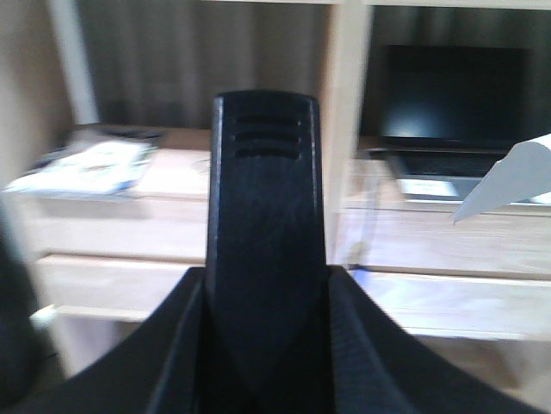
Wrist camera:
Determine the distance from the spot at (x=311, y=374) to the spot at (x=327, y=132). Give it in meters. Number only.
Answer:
0.579
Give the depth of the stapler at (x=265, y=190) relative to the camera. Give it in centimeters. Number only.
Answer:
11.5
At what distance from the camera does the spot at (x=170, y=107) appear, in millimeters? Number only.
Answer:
1048
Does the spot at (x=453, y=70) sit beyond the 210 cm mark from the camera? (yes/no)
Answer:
no
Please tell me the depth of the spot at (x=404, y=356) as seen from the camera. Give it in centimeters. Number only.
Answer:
7.2
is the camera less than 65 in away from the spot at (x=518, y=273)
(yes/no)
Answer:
yes
